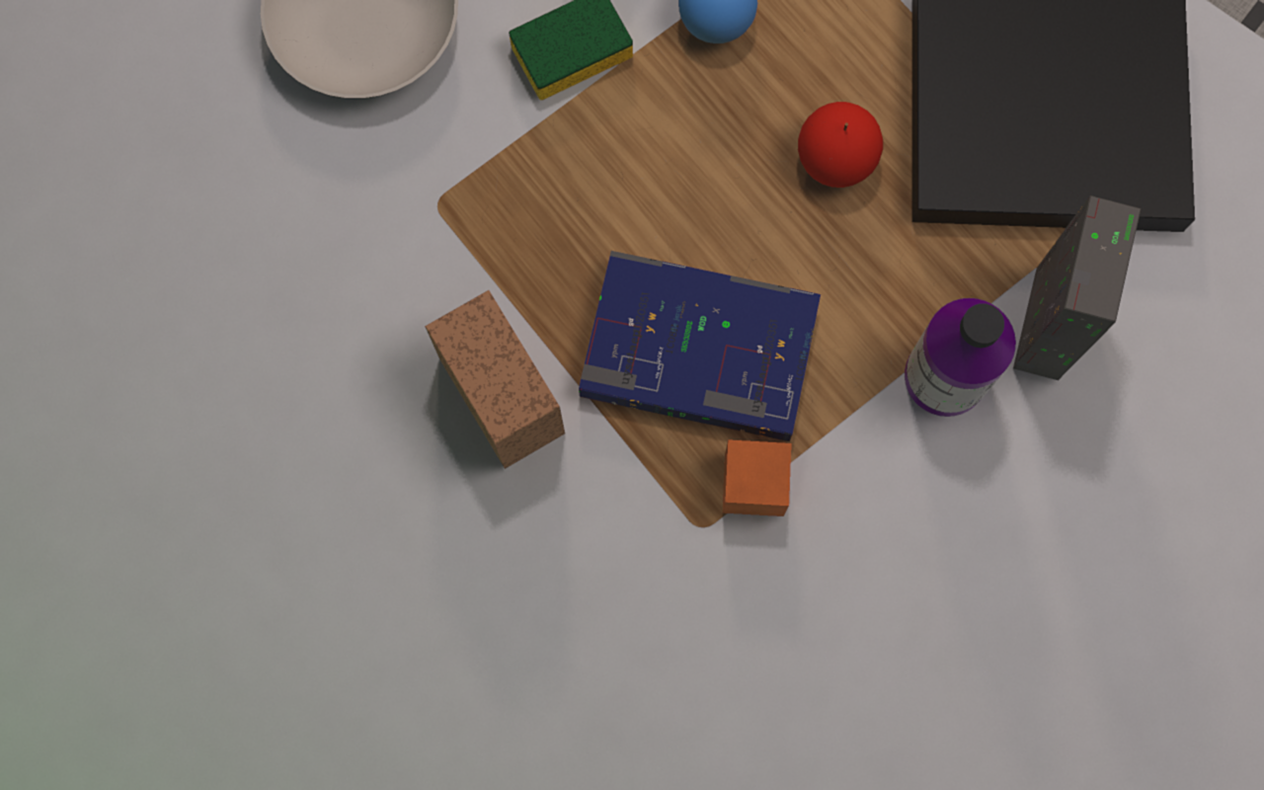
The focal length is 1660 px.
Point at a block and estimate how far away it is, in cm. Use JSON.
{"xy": [756, 478], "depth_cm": 128.5}
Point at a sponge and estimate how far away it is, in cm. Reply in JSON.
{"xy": [571, 44], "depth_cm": 139.4}
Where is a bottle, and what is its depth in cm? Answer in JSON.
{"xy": [959, 356], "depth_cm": 122.9}
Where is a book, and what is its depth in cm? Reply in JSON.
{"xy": [699, 346], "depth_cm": 133.5}
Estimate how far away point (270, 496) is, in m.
1.33
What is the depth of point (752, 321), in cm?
134.0
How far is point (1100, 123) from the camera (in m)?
1.37
